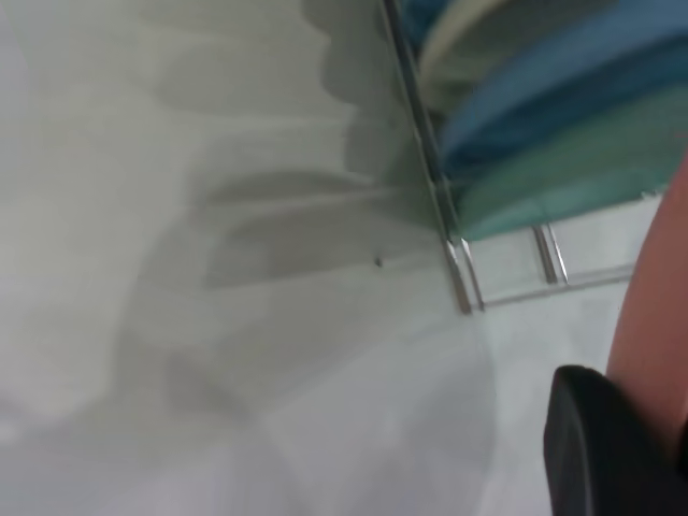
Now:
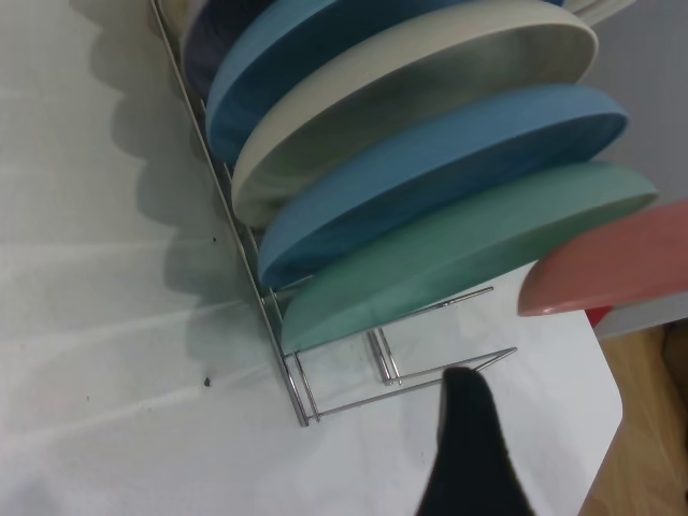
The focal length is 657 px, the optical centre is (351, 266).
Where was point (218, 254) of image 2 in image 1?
[394, 137]
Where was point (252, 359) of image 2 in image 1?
[420, 244]
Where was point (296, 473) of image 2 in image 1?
[456, 357]
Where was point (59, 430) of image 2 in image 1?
[252, 291]
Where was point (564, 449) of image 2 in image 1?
out of view
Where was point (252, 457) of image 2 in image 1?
[416, 337]
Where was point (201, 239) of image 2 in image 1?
[379, 121]
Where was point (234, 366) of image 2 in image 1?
[404, 249]
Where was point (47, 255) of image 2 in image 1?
[243, 128]
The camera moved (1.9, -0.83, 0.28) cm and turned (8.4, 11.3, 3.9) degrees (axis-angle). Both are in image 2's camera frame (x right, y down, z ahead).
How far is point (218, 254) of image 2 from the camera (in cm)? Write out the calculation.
Same point in image 1: (394, 137)
Lens distortion: small
With the camera's turn undone = (394, 137) rotated by (-8.4, -11.3, -3.9) degrees = (259, 236)
Parallax in x = 259 - 218 = 41 px
Pixels from centre = 259 - 351 = -92 px
Depth = (focal length · move right - pixels from centre · move ahead) / parallax = (657 · 1.9 - (-92) · 0.28) / 41 = (1248.3 - (-25.76)) / 41 = 1274.06 / 41 = 31.1 cm
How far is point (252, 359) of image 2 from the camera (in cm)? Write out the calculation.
Same point in image 1: (420, 244)
Lens distortion: small
With the camera's turn undone = (420, 244) rotated by (-8.4, -11.3, -3.9) degrees = (292, 341)
Parallax in x = 292 - 252 = 40 px
Pixels from centre = 292 - 351 = -59 px
Depth = (focal length · move right - pixels from centre · move ahead) / parallax = (657 · 1.9 - (-59) · 0.28) / 40 = (1248.3 - (-16.52)) / 40 = 1264.82 / 40 = 31.6 cm
